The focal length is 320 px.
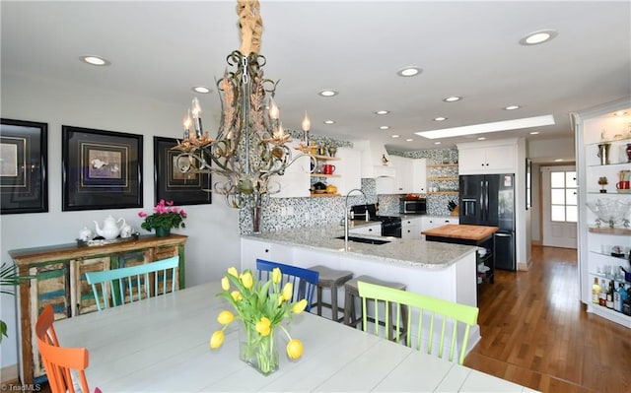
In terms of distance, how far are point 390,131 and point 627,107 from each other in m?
2.52

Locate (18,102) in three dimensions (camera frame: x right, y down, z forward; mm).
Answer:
(-2186, -689, 2381)

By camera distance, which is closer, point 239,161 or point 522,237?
point 239,161

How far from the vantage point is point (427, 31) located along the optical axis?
1.79m

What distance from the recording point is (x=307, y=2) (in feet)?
4.95

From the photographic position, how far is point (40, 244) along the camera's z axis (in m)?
2.47

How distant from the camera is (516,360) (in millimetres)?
2639

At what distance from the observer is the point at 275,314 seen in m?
1.14

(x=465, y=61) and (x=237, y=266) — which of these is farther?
(x=237, y=266)

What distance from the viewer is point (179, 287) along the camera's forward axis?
2904 mm

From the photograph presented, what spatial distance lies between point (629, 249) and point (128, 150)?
5.11 meters

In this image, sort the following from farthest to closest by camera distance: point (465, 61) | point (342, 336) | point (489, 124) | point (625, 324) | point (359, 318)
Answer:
point (489, 124)
point (625, 324)
point (359, 318)
point (465, 61)
point (342, 336)

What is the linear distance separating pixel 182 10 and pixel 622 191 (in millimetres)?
4364

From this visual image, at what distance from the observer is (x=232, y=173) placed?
145cm

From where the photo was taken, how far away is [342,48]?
78.5 inches

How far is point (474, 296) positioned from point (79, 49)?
355cm

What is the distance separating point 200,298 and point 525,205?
18.5ft

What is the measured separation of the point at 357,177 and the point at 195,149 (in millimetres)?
4054

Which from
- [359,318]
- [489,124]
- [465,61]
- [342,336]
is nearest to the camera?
[342,336]

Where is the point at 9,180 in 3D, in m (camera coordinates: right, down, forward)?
(-2.19, -0.11, 2.32)

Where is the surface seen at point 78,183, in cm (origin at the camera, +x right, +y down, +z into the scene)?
(-194, -10, 265)

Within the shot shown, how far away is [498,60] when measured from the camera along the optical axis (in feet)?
7.18

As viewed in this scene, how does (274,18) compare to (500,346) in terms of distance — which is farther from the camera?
(500,346)
